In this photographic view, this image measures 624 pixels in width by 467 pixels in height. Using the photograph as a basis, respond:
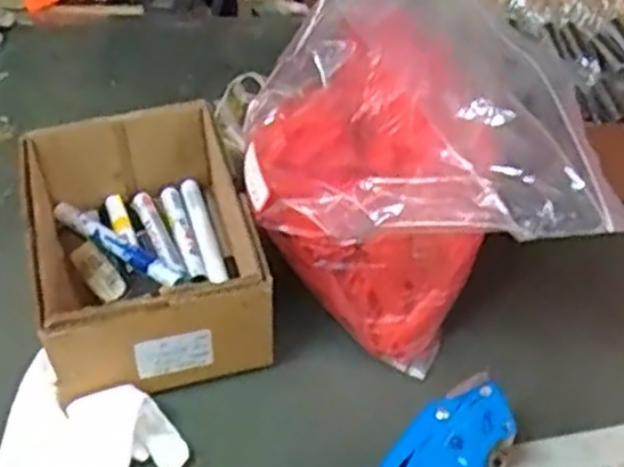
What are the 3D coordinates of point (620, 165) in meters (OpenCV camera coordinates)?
(0.243, -0.054, 0.655)

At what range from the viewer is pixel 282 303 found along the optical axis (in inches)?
25.19

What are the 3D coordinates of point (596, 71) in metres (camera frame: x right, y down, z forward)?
(0.235, -0.134, 0.685)

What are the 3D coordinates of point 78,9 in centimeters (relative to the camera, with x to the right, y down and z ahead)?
(-25.5, -24.4, 90.1)

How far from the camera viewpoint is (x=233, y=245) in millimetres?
656

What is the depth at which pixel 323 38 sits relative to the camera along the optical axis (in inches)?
22.23

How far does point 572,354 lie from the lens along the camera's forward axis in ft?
1.968

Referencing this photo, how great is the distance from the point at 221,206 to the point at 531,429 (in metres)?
0.300

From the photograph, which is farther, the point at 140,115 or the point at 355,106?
the point at 140,115

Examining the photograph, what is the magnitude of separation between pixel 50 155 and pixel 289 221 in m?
0.200

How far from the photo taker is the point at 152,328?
1.714 ft

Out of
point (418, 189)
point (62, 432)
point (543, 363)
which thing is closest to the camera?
point (418, 189)

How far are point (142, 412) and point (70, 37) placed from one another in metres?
0.489

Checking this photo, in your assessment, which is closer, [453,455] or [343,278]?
[453,455]

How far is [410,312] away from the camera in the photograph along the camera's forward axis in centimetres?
57.4

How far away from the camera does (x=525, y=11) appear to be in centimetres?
73.7

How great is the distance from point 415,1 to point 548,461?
322 mm

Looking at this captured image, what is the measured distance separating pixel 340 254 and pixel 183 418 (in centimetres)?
15.6

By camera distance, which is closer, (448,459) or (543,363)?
(448,459)

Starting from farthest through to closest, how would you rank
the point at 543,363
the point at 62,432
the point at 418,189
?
the point at 543,363 > the point at 62,432 > the point at 418,189

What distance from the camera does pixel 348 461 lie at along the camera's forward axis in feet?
1.771

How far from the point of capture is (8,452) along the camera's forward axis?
1.750ft

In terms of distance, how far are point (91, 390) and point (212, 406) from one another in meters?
0.083
